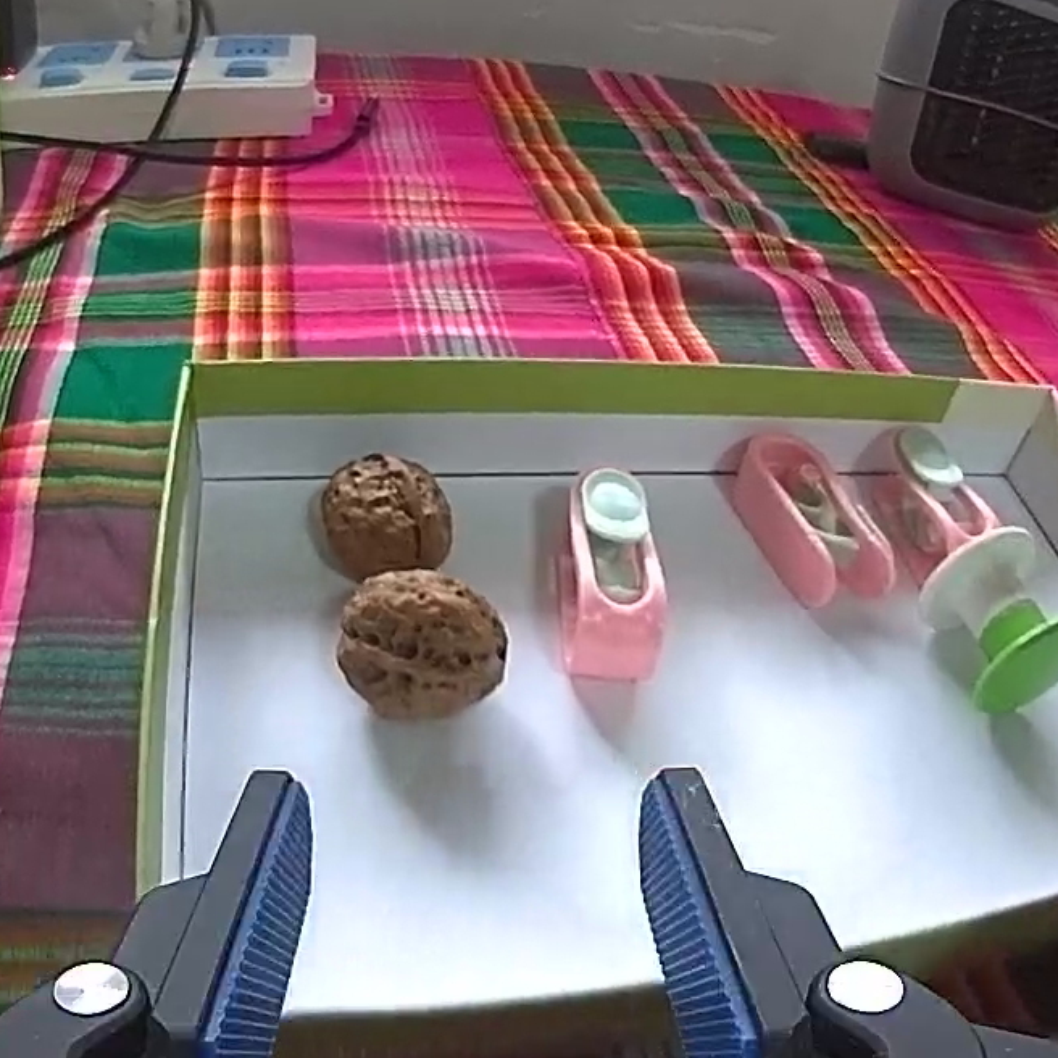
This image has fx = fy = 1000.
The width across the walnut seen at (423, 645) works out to 3.2 cm.
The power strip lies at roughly 37.9 cm from the camera.
